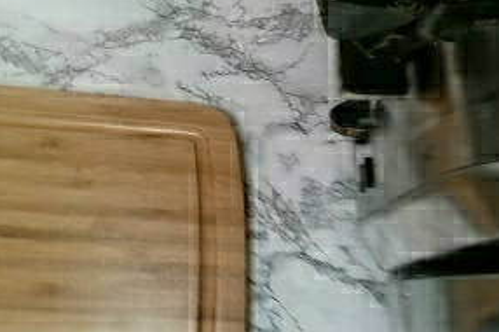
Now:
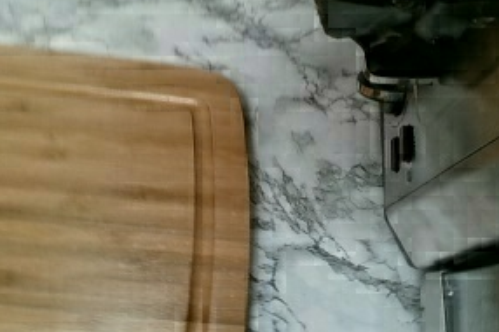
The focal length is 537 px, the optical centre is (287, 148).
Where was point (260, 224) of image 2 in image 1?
[255, 235]
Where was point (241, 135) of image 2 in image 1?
[236, 161]
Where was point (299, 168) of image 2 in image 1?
[286, 185]
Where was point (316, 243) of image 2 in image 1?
[303, 250]
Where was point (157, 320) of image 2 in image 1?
[174, 320]
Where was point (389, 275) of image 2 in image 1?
[365, 274]
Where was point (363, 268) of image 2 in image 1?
[343, 269]
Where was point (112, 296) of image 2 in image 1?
[135, 300]
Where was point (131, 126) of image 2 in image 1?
[144, 157]
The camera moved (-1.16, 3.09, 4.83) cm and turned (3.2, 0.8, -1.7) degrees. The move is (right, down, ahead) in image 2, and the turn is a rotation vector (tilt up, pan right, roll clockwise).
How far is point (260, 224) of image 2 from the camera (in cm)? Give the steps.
Match in image 1: (255, 235)
Lens distortion: small
Corrected for the turn = (255, 235) rotated by (-3.2, -0.8, 1.7) degrees = (244, 265)
Shift in y = 265 - 224 = 41 px
Pixels from centre = 265 - 148 = 117 px
Depth = (focal length · move down - pixels from centre · move ahead) / shift = (537 · 3.09 - 117 · 4.83) / 41 = (1659.33 - 565.11) / 41 = 1094.22 / 41 = 26.7 cm
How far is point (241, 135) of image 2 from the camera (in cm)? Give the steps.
Match in image 1: (236, 161)
Lens distortion: small
Corrected for the turn = (236, 161) rotated by (-3.2, -0.8, 1.7) degrees = (227, 189)
Shift in y = 189 - 135 = 54 px
Pixels from centre = 189 - 148 = 41 px
Depth = (focal length · move down - pixels from centre · move ahead) / shift = (537 · 3.09 - 41 · 4.83) / 54 = (1659.33 - 198.03) / 54 = 1461.3 / 54 = 27.1 cm
